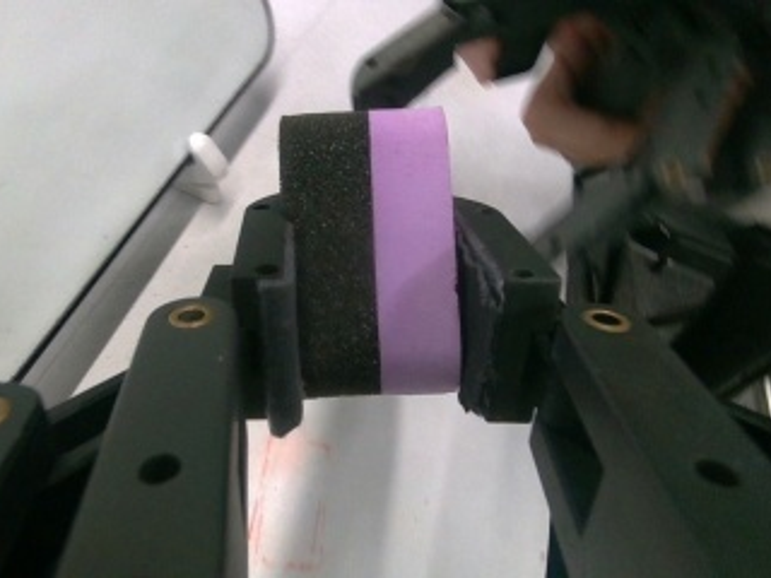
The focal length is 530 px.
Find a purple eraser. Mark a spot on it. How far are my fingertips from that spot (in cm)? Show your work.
Where the fingertips would meet: at (358, 266), depth ≈ 10.8 cm
Purple eraser: at (410, 177), depth ≈ 10.7 cm
Ahead = object depth - fingertip depth = 10.7 - 10.8 = -0.1 cm
Right of the fingertips ≈ 1.1 cm
Down from the fingertips ≈ -1.8 cm
Distance = √(ahead² + right² + down²) = √((-0.1)² + 1.1² + (-1.8)²) = 2.1 cm
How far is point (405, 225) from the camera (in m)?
0.105
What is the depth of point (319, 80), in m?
0.332
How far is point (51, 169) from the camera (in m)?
0.176
